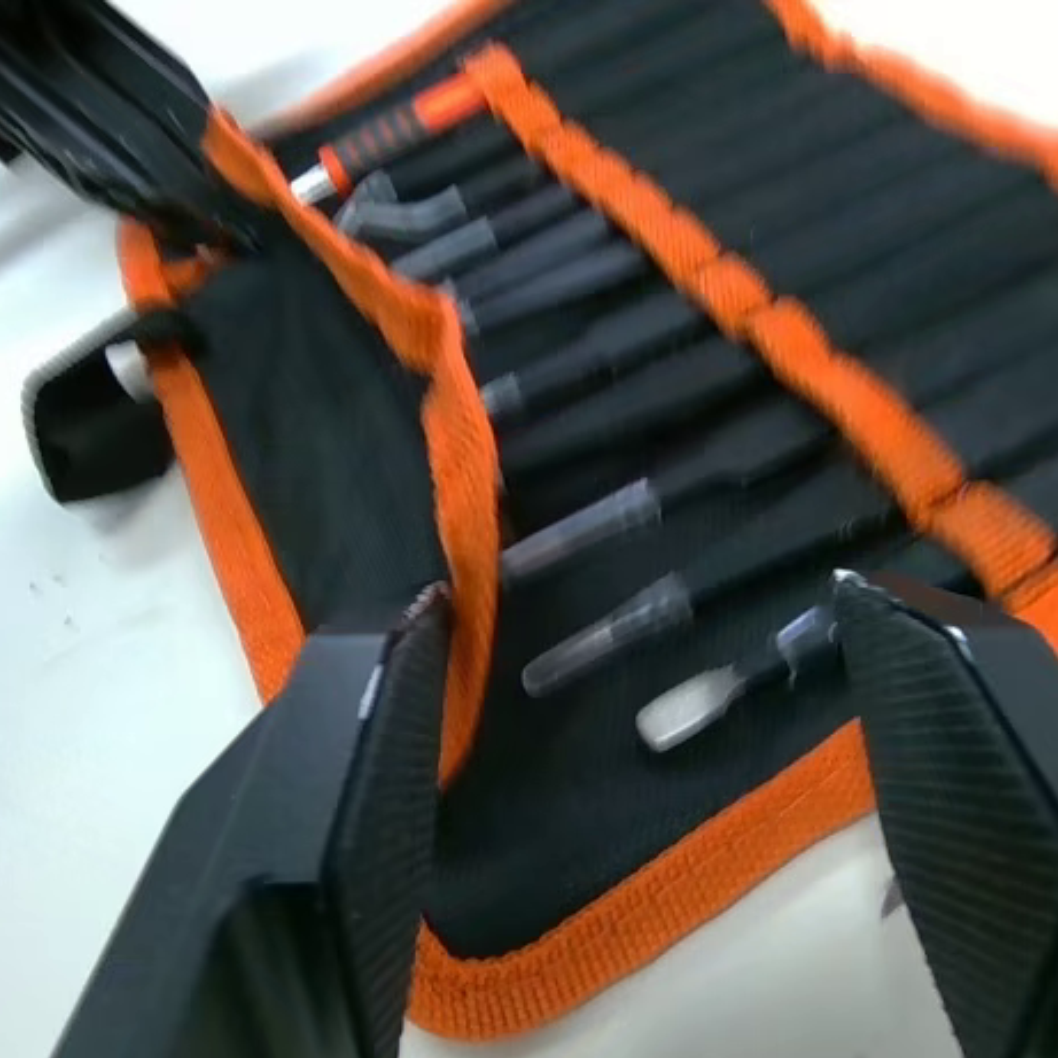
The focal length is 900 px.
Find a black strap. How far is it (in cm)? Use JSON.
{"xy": [95, 437], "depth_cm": 16.0}
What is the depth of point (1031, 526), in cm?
12.0
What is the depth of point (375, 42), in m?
0.237
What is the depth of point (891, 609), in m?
0.084
